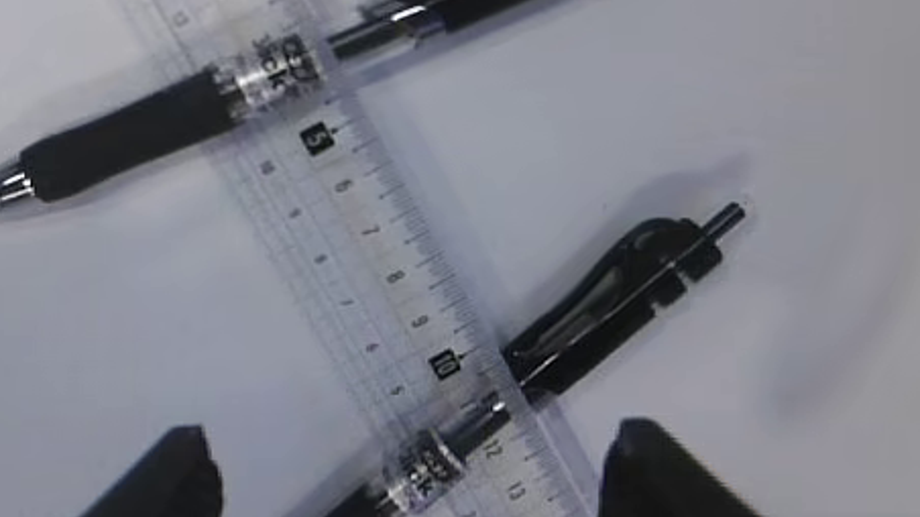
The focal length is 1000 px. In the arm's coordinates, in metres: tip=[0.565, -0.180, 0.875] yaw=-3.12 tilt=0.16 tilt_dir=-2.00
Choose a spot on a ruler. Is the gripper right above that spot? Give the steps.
Ruler: pixel (351, 228)
Spot straight below the gripper: (372, 273)
Offset right in the picture: about -0.004 m
Offset up in the picture: about 0.008 m
Picture right, in the arm's axes = (cos(yaw), sin(yaw)) = (cos(-3.12), sin(-3.12)) = (-1.000, -0.022)
Picture up, in the arm's axes = (-sin(yaw), cos(yaw)) = (0.022, -1.000)
Move = offset right * picture right + offset up * picture up = -0.004 * (-1.000, -0.022) + 0.008 * (0.022, -1.000) = (0.004, -0.008) m
Target = tip + move = (0.565, -0.180) + (0.004, -0.008) = (0.569, -0.188) m
Distance to move = sqrt(0.004^2 + (-0.008)^2) = 0.009 m
Lined up (within 0.02 m)? 0.009 < 0.02, so yes
